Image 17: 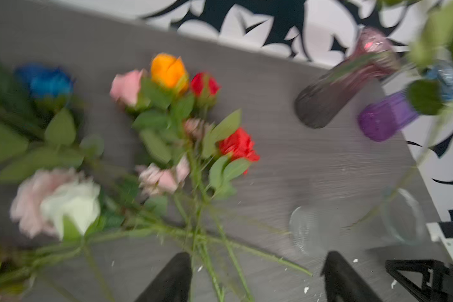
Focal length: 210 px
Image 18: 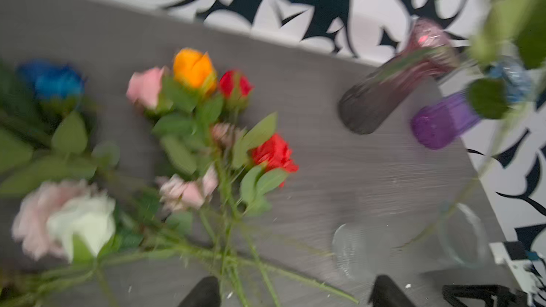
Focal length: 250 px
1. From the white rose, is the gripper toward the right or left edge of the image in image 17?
Right
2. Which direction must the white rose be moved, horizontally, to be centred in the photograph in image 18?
Right
